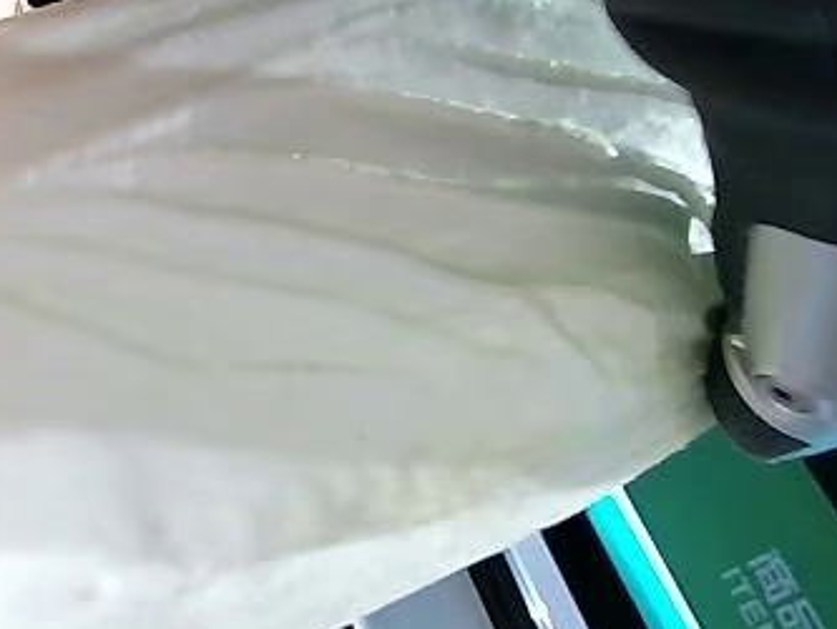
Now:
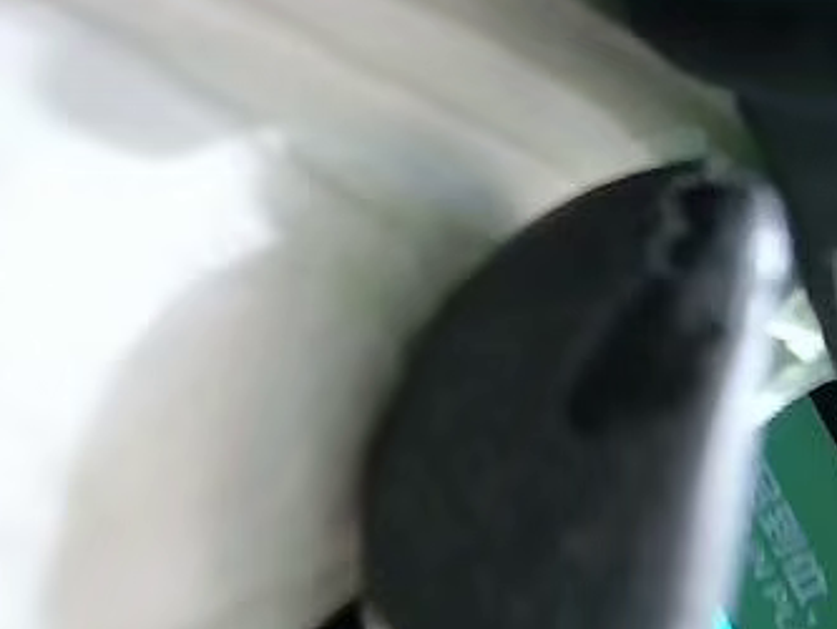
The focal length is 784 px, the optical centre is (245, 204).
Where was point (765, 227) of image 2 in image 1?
moved
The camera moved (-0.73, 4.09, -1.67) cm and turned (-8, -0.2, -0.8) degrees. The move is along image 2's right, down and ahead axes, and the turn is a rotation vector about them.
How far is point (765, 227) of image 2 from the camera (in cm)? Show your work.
Match in image 1: it moved, so can't triangulate
Depth by eye ≈ 6.3 cm
